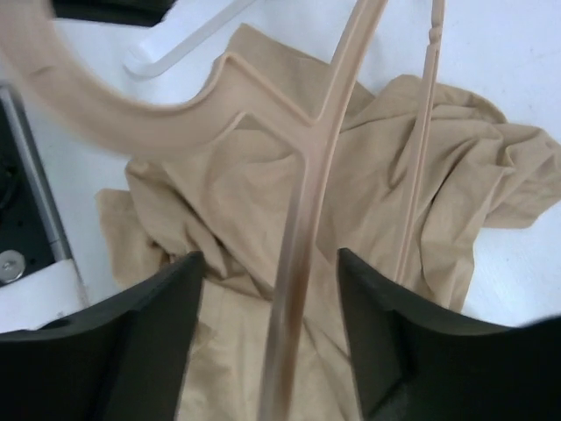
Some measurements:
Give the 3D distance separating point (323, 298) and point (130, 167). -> 19.9 centimeters
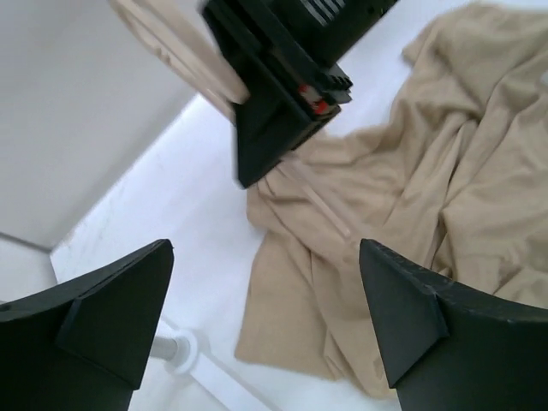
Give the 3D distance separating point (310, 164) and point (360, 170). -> 6.7 centimeters
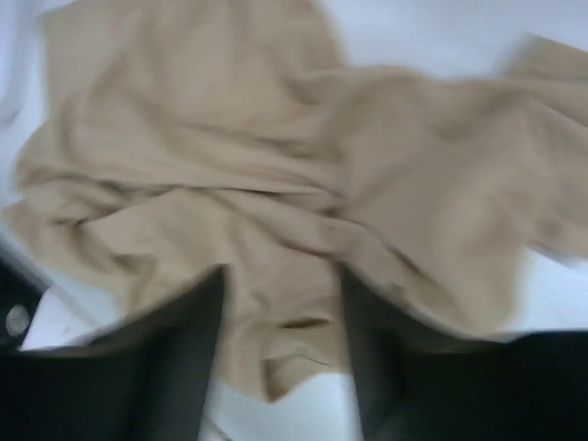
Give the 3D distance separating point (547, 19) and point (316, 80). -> 15.3 centimeters
